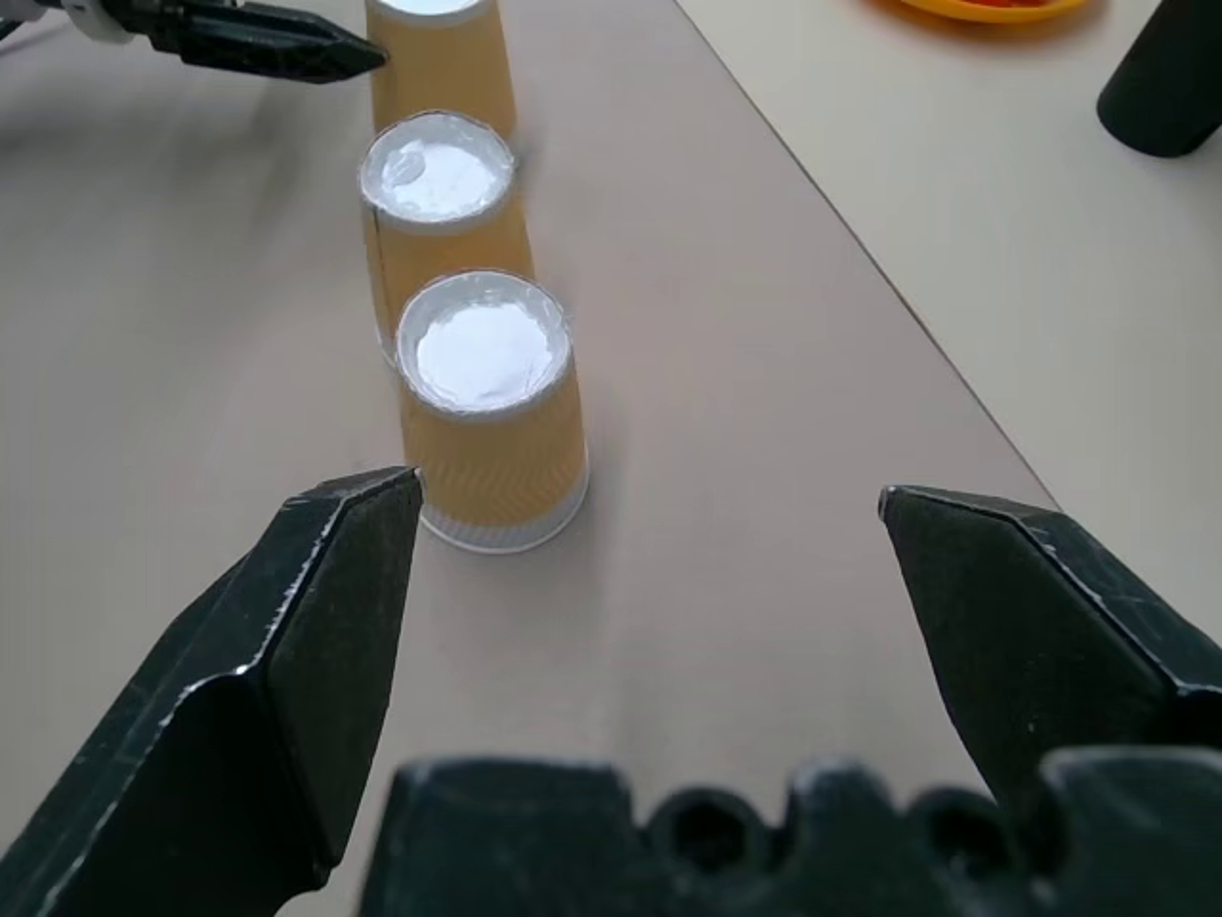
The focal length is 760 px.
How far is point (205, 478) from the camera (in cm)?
28.5
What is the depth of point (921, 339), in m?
0.340
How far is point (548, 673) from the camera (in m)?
0.258
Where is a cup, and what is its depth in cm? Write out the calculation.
Pixel: (489, 400)
Opposite edges: (403, 423), (579, 401)
Size in pixels = sqrt((579 - 403)**2 + (423 - 401)**2) = 177 px
Real size ~ 5.2 cm
Distance = focal length * real size / size in pixels = 760 * 5.2 / 177 = 22.3 cm
